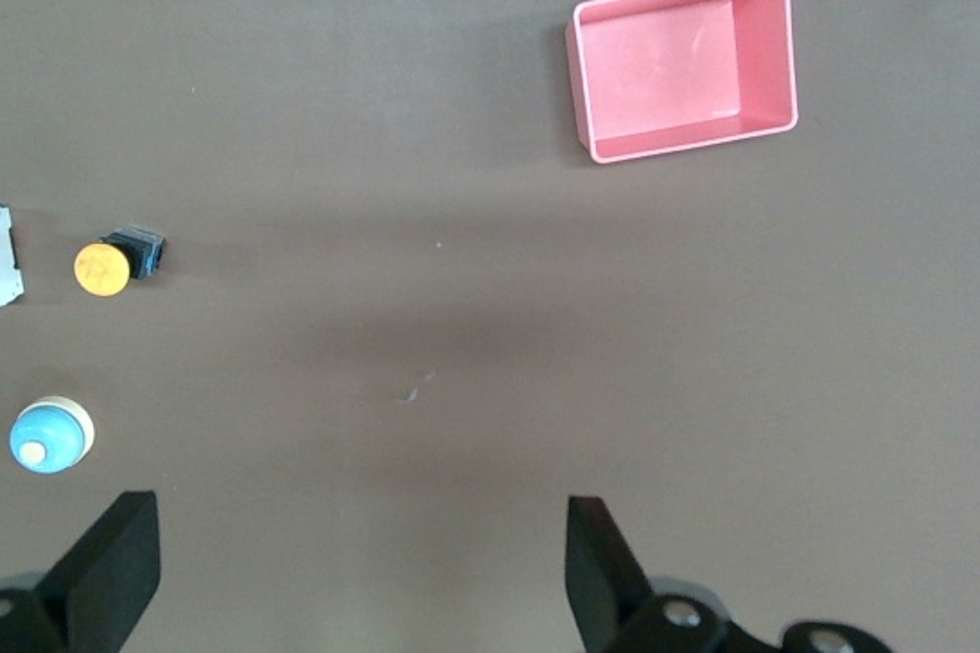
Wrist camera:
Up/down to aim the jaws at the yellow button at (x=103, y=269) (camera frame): up
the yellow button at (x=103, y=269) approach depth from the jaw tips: 34.0 centimetres
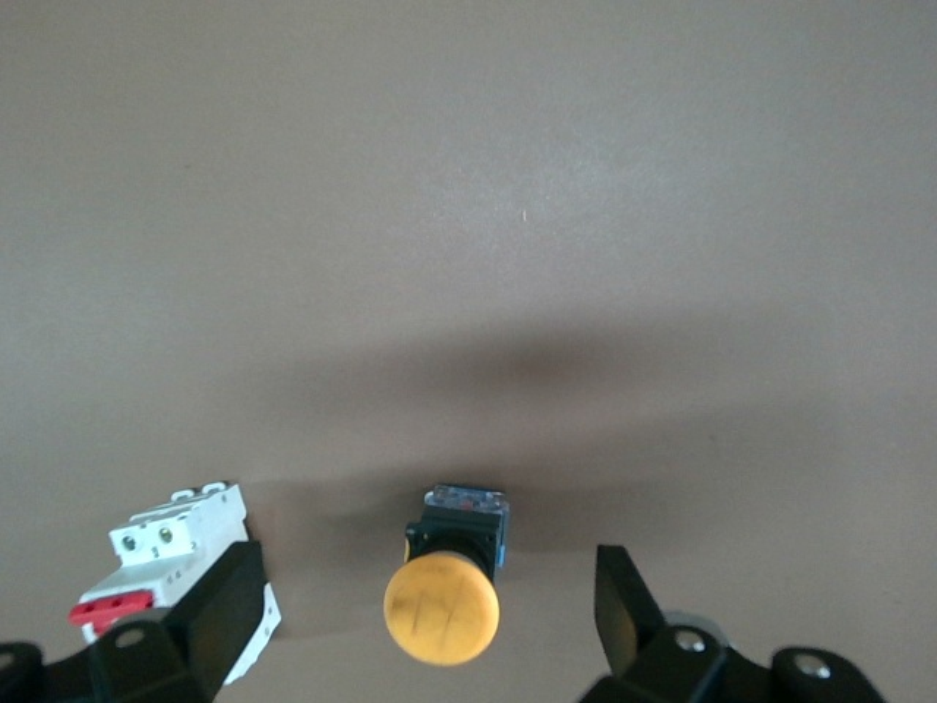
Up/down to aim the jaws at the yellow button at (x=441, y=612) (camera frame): down
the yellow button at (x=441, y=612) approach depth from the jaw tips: 2.0 centimetres
